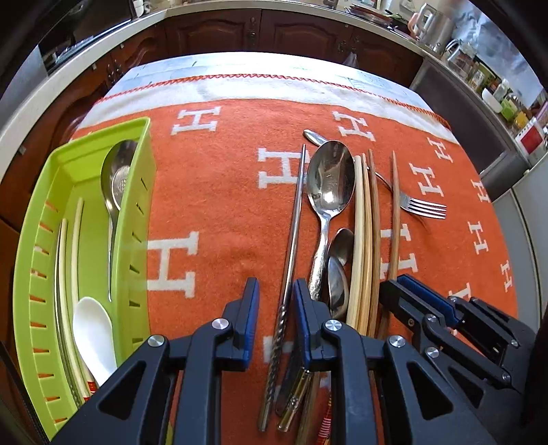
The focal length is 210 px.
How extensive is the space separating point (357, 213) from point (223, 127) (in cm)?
14.5

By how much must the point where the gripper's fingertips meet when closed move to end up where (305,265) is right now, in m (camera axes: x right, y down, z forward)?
(0.022, -0.013, 0.008)

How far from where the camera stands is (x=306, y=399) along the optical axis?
0.101m

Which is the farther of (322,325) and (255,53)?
(255,53)

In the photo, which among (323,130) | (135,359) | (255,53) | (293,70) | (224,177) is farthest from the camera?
(255,53)

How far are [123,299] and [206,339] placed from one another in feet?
0.167

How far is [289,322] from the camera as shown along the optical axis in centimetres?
12.3

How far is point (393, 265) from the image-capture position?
0.144m

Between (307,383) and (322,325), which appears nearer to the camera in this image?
(322,325)

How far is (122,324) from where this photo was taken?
73mm

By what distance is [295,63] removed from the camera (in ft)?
0.939

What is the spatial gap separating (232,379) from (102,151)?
0.199m

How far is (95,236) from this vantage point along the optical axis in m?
0.123

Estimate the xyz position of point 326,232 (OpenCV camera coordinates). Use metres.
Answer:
(0.038, 0.000, 0.147)

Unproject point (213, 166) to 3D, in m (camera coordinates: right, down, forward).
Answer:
(-0.048, -0.054, 0.162)

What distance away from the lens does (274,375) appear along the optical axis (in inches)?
4.21

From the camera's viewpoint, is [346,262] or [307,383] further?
[346,262]

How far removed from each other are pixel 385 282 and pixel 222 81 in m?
0.291

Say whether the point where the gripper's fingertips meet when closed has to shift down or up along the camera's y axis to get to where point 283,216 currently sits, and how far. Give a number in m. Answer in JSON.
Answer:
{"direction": "up", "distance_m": 0.047}

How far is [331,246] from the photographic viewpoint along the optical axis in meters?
0.137

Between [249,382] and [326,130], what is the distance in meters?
0.231

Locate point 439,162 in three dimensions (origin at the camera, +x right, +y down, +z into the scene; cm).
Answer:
(24.0, -10.0, 22.0)

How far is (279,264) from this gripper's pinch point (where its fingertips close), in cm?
1.6

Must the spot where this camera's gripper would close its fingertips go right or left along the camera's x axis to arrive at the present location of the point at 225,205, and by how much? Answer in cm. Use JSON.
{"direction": "left", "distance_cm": 3.4}

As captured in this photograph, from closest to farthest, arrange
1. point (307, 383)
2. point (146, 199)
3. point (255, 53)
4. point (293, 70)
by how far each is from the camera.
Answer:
1. point (307, 383)
2. point (146, 199)
3. point (293, 70)
4. point (255, 53)

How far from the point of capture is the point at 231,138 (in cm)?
17.8

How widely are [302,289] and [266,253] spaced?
1.59 inches
